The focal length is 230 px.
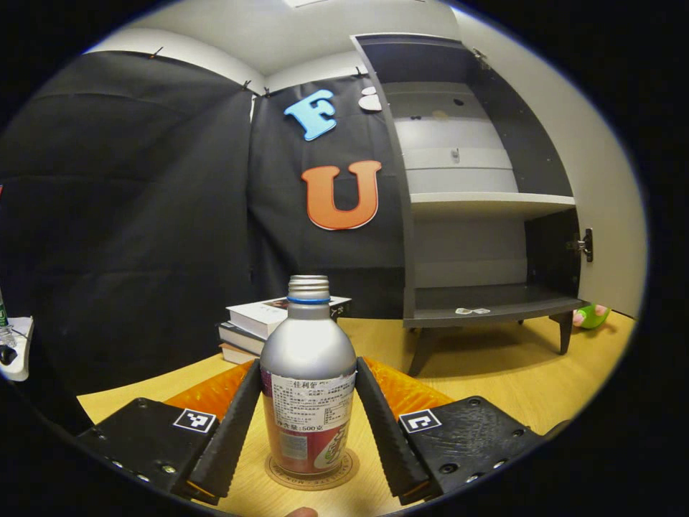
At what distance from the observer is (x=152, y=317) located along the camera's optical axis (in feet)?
1.859

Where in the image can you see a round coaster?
[340,475]

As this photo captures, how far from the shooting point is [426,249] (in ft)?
1.770

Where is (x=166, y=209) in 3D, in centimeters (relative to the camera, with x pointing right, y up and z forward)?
(-60.6, 20.0, 60.4)

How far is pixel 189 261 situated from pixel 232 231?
0.211 m

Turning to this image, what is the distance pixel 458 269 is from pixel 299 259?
541 millimetres

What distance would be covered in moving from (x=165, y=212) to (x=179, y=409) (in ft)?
2.664

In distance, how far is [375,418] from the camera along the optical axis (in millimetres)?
81

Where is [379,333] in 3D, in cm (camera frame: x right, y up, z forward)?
(9.9, -23.0, 59.0)

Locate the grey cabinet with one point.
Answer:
(476, 208)

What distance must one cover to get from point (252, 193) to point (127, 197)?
1.670ft

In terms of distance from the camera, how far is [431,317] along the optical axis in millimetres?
312

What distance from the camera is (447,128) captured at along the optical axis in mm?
530

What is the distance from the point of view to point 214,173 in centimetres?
73.2

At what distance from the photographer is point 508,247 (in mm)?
485

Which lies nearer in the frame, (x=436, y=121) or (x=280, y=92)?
(x=436, y=121)

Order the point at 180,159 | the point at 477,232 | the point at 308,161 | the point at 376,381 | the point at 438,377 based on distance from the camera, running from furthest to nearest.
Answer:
the point at 308,161 → the point at 180,159 → the point at 477,232 → the point at 438,377 → the point at 376,381

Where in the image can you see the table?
[504, 380]

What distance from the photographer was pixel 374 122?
2.628ft

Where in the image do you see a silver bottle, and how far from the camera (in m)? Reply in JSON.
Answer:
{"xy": [308, 359], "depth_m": 0.103}

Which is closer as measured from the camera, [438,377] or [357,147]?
[438,377]
